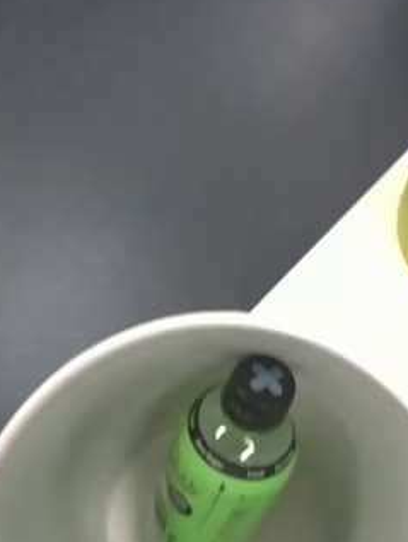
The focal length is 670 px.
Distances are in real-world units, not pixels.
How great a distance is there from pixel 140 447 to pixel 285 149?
3.372ft

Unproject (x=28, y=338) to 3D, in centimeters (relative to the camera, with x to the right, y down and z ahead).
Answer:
(-33.5, 13.0, 127.4)

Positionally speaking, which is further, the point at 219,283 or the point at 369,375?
the point at 219,283

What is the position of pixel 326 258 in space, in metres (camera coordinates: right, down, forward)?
(0.095, -0.009, 0.521)

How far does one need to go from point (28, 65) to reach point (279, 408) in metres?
1.312

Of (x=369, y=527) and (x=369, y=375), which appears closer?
(x=369, y=375)

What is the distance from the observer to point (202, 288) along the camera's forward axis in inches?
51.39

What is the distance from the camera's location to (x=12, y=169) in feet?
4.510

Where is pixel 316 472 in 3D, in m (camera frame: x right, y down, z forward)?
(0.074, 0.132, 0.431)

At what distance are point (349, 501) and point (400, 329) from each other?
0.527ft

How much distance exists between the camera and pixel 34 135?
139.6cm

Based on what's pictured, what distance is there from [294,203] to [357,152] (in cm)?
17.4

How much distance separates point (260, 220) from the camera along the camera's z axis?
1.345m

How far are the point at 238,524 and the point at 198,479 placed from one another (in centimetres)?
4.6

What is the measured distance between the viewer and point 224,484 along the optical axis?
0.320 m

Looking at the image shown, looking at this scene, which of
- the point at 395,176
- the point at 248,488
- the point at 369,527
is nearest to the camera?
the point at 248,488

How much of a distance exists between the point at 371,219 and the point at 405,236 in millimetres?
35

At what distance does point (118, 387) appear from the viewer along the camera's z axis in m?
0.322

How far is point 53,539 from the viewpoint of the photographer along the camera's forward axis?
1.176ft

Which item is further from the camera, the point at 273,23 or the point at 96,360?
the point at 273,23

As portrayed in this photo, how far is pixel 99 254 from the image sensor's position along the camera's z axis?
4.343ft

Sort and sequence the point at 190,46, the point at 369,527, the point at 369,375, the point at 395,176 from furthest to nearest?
the point at 190,46 → the point at 395,176 → the point at 369,527 → the point at 369,375

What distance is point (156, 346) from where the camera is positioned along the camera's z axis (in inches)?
11.52
